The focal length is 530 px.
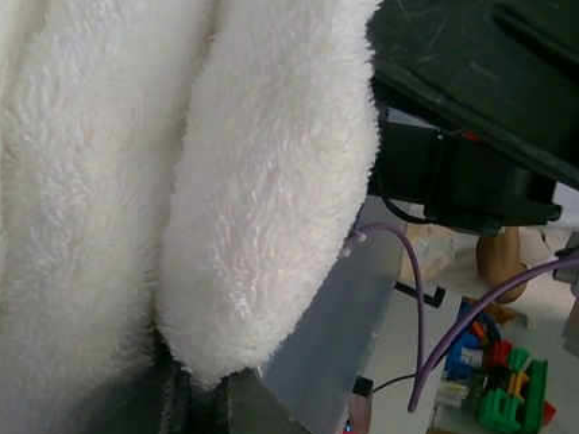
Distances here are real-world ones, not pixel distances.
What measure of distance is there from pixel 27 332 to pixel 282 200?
0.197ft

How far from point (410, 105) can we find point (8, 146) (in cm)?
8.8

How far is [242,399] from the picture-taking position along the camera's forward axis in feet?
0.304

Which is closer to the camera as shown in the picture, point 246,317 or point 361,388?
point 246,317

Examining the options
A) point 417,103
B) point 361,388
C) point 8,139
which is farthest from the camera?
point 361,388

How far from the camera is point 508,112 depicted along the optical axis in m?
0.130

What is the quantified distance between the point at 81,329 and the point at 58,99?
47 mm

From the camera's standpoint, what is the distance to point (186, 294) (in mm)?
109

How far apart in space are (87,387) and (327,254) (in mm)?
60

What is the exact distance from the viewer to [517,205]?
15.11 inches

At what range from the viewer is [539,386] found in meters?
2.428

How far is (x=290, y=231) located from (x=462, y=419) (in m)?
2.660

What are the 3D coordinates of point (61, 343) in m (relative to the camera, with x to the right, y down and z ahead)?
(-0.048, 0.027, 0.106)

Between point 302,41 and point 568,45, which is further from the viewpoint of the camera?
point 568,45

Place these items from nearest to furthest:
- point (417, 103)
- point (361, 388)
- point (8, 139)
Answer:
point (8, 139), point (417, 103), point (361, 388)

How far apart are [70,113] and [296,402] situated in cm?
43.5

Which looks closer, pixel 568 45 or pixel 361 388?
pixel 568 45

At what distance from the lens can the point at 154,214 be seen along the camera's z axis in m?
0.114

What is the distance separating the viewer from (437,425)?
8.095 ft

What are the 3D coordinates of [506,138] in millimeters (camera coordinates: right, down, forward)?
(51, -18, 129)

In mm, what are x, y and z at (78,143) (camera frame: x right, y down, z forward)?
(-42, -15, 102)

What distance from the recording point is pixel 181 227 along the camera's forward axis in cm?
11.1

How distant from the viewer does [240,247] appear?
0.105 metres
